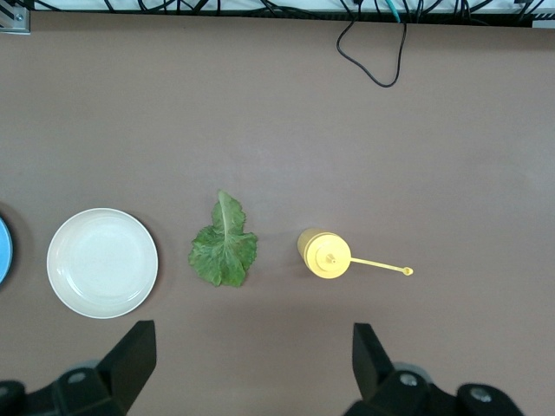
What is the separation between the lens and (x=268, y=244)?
2.044ft

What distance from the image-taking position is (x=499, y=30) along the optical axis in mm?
629

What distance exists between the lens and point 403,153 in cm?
62.6

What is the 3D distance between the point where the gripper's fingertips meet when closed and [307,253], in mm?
306

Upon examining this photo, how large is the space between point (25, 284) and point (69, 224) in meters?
0.15

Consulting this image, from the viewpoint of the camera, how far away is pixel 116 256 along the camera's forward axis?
2.014 ft

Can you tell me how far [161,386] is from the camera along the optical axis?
2.035ft

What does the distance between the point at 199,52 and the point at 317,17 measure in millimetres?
233

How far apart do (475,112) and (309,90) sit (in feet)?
1.04

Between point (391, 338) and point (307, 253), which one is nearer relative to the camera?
point (307, 253)

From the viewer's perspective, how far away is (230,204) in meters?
0.62

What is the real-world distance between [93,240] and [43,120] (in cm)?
24.2

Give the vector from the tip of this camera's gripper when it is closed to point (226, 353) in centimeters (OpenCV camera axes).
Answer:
(-8.8, 20.8, 45.8)

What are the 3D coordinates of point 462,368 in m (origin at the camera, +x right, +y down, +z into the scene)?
(0.346, 0.301, 0.627)

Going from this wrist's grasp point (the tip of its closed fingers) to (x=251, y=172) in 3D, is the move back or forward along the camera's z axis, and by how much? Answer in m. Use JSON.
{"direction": "forward", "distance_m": 0.458}

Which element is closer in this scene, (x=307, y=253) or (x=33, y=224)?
(x=307, y=253)

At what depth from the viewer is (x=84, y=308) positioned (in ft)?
1.97

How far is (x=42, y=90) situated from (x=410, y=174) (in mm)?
704

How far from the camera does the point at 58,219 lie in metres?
0.62

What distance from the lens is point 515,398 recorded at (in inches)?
24.77

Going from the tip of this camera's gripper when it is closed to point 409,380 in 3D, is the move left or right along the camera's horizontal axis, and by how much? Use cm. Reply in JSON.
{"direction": "right", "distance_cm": 5.1}

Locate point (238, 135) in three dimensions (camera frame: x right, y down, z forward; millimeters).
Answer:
(-75, -137, 622)

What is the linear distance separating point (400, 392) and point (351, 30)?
662mm

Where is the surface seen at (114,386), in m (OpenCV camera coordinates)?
(-0.056, 0.060, 0.113)
